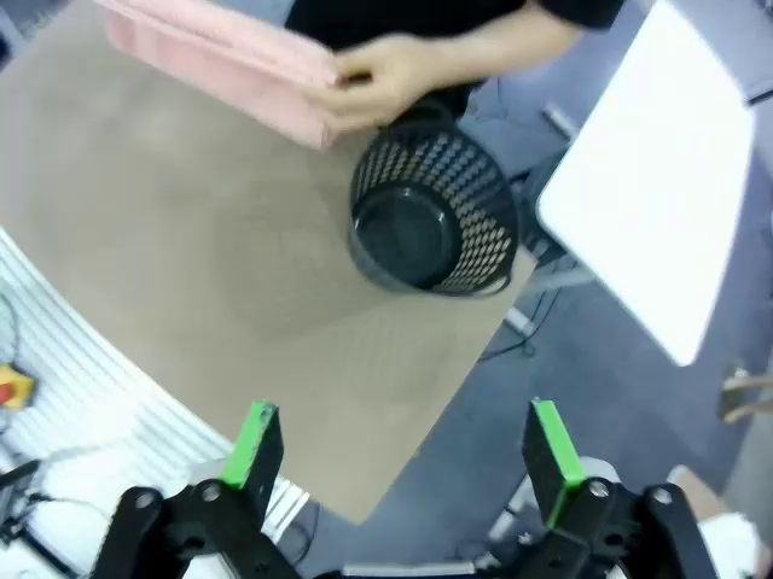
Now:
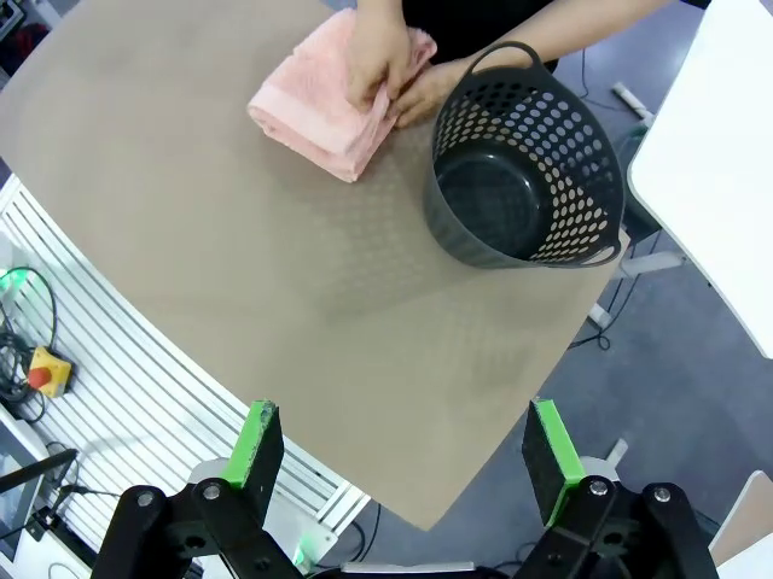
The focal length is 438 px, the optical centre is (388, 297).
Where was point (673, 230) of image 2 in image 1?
[579, 253]
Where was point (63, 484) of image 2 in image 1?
[27, 494]
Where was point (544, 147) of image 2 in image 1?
[454, 188]
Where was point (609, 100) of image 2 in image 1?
[537, 122]
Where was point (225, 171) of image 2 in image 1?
[173, 206]
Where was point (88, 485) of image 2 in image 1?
[51, 494]
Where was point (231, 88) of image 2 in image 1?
[178, 127]
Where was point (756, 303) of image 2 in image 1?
[665, 315]
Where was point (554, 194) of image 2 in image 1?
[463, 228]
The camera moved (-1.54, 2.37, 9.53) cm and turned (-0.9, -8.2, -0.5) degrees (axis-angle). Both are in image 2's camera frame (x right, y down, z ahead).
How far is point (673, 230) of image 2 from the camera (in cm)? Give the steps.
In image 1: (579, 253)
Lens distortion: too large to triangulate
Depth by eye: about 70.9 cm
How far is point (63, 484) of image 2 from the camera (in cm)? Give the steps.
In image 1: (27, 494)
Lens distortion: too large to triangulate
Depth by eye: about 68.3 cm
